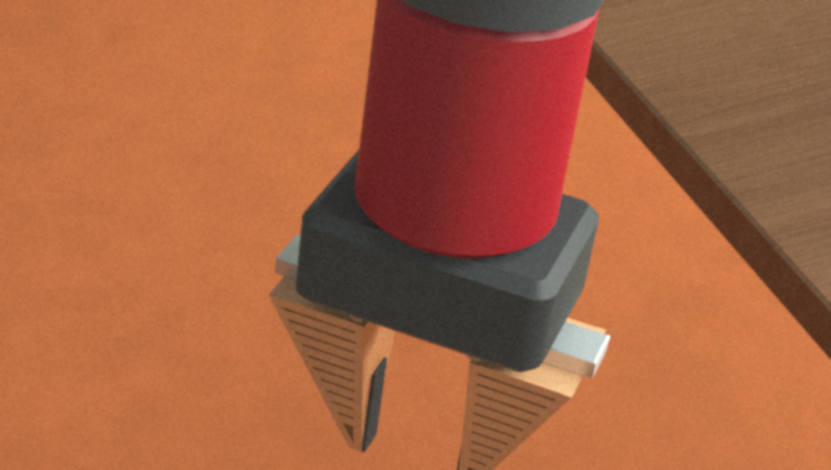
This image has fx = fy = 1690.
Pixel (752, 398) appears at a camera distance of 6 ft.
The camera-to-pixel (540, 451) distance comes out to 6 ft.
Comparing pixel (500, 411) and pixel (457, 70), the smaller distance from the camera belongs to pixel (457, 70).
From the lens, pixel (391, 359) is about 6 ft away.
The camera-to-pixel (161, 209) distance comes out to 6 ft.
